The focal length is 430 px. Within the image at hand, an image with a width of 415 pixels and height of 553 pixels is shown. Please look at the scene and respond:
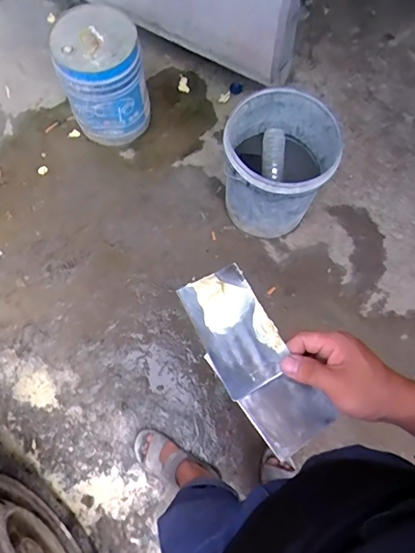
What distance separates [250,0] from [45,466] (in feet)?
4.72

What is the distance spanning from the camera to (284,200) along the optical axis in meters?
1.20

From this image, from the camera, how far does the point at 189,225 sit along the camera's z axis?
150.0 centimetres

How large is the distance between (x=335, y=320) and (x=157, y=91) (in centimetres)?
110.1

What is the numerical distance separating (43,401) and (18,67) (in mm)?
1277

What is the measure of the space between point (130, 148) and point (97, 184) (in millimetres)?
197

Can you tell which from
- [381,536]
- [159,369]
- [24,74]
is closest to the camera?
[381,536]

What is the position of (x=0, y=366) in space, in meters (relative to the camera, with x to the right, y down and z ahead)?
(-0.632, 0.276, 1.321)

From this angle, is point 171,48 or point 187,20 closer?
point 187,20

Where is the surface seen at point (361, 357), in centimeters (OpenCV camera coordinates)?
(14.1, 7.4, 39.6)

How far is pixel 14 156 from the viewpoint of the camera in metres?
1.59

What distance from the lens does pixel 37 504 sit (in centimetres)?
105.1

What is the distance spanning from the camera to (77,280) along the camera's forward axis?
1417 millimetres

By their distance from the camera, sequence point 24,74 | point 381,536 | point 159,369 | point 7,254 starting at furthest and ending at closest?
point 24,74, point 7,254, point 159,369, point 381,536

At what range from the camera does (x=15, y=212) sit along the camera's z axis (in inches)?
59.69

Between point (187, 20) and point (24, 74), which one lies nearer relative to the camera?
point (187, 20)

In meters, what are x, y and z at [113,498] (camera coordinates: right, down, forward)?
(-0.259, 0.614, 1.195)

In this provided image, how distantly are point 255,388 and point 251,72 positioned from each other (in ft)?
4.32

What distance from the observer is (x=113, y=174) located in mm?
1567

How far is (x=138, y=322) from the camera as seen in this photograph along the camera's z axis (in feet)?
4.56

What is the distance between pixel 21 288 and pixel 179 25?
1.01 metres

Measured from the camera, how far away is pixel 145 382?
51.22 inches

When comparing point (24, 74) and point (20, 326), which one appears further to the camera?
point (24, 74)
